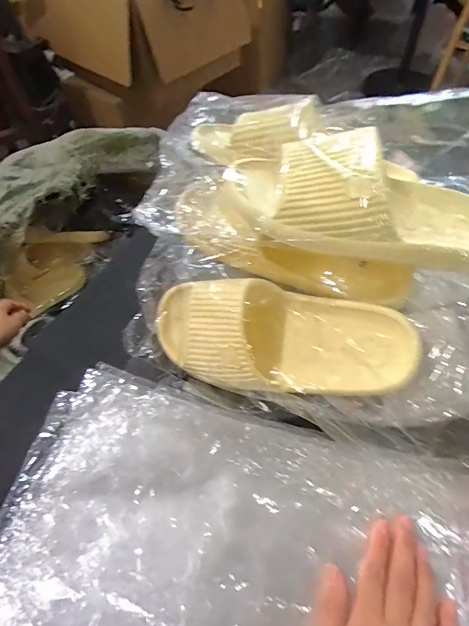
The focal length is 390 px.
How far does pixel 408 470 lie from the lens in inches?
13.35

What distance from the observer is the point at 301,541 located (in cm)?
32.2

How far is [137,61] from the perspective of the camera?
174.3 centimetres

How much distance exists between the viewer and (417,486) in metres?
0.334

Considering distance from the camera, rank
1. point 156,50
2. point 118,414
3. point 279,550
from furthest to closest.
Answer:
point 156,50, point 118,414, point 279,550

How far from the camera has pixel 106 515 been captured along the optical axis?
12.73 inches

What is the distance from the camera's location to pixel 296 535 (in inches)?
12.77

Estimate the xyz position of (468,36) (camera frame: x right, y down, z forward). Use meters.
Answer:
(1.253, -1.483, 2.071)

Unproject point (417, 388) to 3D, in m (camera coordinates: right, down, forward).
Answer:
(0.161, 0.067, 0.340)

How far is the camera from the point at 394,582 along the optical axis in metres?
0.292

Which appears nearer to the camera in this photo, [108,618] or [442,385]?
[108,618]

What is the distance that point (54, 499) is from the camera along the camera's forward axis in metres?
0.325

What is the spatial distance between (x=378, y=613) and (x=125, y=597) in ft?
0.611

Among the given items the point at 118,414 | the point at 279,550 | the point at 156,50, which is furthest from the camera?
the point at 156,50

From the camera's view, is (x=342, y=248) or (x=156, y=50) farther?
(x=156, y=50)

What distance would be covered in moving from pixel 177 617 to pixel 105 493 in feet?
0.355

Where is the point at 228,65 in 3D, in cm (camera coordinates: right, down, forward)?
(-3.0, -130.6, 204.0)

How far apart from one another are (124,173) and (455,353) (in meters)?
0.818

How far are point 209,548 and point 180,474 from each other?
0.207 feet

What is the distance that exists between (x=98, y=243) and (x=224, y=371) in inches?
25.30

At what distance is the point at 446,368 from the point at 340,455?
0.121 m

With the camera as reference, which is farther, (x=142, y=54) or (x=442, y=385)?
(x=142, y=54)

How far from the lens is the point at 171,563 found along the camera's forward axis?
30.7cm
